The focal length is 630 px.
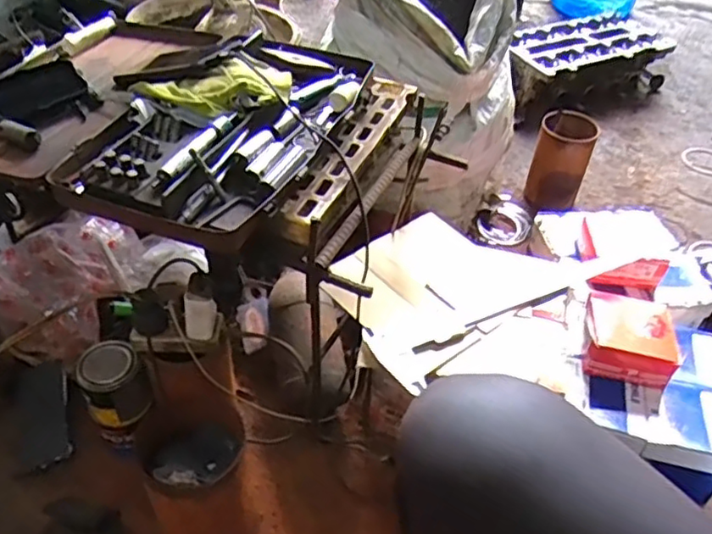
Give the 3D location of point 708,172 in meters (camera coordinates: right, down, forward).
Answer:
(0.734, -0.197, 1.303)

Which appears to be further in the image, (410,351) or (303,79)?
(303,79)

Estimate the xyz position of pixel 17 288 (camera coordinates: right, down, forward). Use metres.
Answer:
(-0.451, 0.029, 0.832)

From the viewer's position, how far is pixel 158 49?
2.740ft

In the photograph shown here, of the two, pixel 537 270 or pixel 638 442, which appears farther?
pixel 537 270

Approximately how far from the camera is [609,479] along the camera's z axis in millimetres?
335

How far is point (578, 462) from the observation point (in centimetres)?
33.3

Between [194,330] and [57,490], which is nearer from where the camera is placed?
[194,330]

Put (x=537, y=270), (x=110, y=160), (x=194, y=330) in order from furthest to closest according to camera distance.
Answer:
(x=537, y=270)
(x=194, y=330)
(x=110, y=160)

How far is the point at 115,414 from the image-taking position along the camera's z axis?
72.4 cm

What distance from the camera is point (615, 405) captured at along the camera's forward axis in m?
0.751

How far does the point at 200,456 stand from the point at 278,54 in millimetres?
483

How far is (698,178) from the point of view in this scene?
4.235 ft

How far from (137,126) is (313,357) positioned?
0.998 ft

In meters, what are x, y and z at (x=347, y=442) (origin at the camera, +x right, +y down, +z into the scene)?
(-0.011, 0.229, 0.816)

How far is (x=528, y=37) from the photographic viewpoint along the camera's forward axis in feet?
5.058

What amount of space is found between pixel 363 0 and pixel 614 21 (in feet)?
3.301

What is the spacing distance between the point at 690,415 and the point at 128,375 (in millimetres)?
659

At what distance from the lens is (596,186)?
1.253 m

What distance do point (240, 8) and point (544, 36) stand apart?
931mm

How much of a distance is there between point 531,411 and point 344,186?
0.357 meters

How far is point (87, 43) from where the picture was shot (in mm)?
833

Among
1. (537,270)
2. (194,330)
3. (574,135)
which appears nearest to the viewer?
(194,330)
